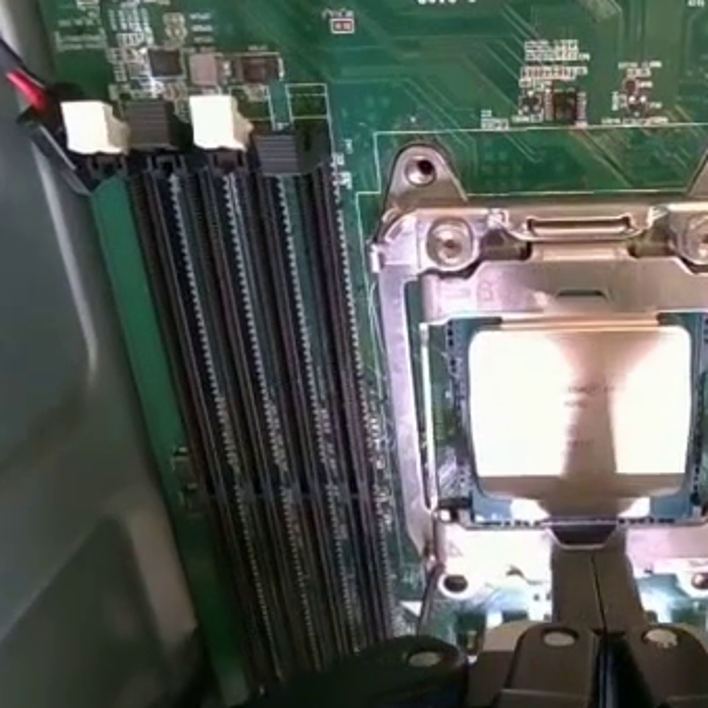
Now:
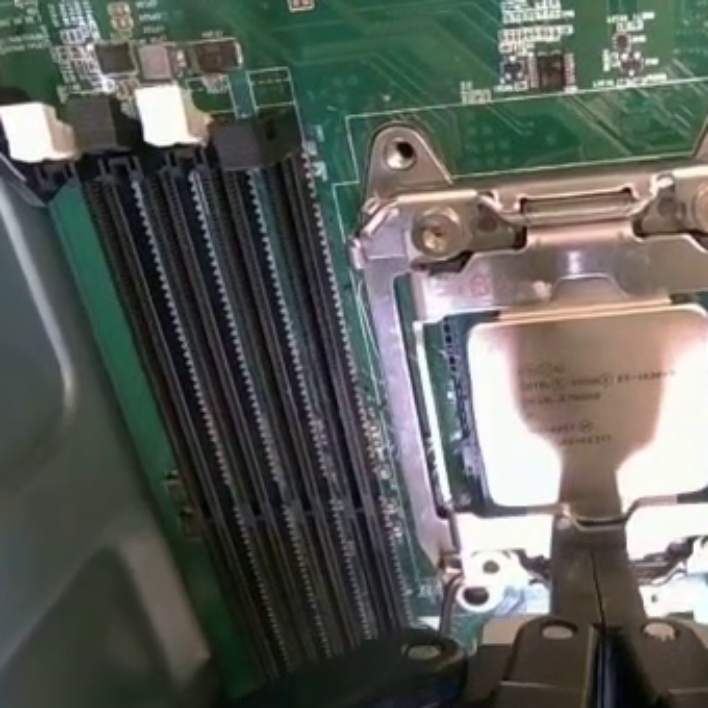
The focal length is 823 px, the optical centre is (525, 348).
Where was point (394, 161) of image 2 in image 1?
[415, 177]
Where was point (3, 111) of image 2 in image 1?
[65, 106]
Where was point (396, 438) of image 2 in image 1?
[394, 431]
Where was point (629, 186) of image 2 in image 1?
[628, 215]
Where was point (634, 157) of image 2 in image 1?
[633, 189]
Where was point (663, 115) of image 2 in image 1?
[662, 154]
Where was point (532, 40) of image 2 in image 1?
[549, 78]
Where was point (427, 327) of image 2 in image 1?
[432, 329]
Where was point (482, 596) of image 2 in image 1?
[461, 584]
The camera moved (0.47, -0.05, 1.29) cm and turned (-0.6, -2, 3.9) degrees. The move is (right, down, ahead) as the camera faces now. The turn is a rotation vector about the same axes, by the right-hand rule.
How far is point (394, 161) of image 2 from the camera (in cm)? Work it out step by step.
Same point in image 1: (415, 177)
Lens distortion: small
Corrected for the turn = (415, 177) rotated by (0.6, 2, -3.9) degrees = (432, 176)
Parallax in x = 432 - 394 = 38 px
Pixels from centre = 432 - 525 = -93 px
Depth = (focal length * move right - pixels from centre * move ahead) / parallax = (823 * 0.47 - (-93) * 1.29) / 38 = (386.81 - (-119.97)) / 38 = 506.78 / 38 = 13.3 cm
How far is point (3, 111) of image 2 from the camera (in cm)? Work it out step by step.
Same point in image 1: (65, 106)
Lens distortion: too large to triangulate
Estimated depth: about 11.5 cm
